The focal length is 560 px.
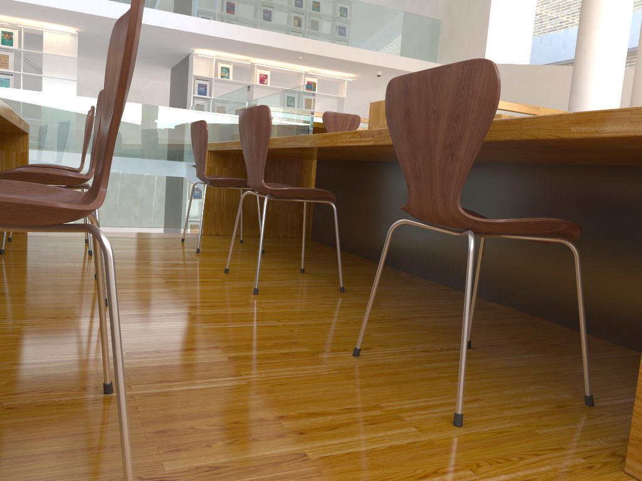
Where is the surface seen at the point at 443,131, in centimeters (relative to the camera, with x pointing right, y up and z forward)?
(25, 22, 113)

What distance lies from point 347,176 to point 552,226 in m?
2.33

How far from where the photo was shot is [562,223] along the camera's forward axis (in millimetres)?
1128

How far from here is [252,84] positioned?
966 cm

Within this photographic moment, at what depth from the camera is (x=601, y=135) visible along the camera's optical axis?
38.5 inches

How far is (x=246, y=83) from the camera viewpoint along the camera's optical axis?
957 cm

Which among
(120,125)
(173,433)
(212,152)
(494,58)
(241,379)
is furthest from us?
(494,58)

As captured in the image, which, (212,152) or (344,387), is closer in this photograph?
(344,387)

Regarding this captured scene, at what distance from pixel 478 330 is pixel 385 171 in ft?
4.58

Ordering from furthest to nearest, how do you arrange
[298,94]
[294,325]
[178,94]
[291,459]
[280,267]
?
1. [178,94]
2. [298,94]
3. [280,267]
4. [294,325]
5. [291,459]

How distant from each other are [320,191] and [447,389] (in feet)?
3.50

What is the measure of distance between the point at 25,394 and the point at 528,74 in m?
8.31

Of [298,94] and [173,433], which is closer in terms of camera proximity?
[173,433]

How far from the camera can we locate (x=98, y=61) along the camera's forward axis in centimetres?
1087

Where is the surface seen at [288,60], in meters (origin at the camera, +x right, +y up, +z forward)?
(-0.56, 3.04, 9.38)

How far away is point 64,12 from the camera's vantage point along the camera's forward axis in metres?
7.40

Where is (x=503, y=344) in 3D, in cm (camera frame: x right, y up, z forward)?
(54, -31, 164)

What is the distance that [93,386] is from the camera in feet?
3.65

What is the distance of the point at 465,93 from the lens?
107 centimetres

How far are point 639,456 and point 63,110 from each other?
10.8ft

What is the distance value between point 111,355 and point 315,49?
26.7ft

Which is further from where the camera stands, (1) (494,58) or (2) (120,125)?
(1) (494,58)

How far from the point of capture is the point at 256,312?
1.78m
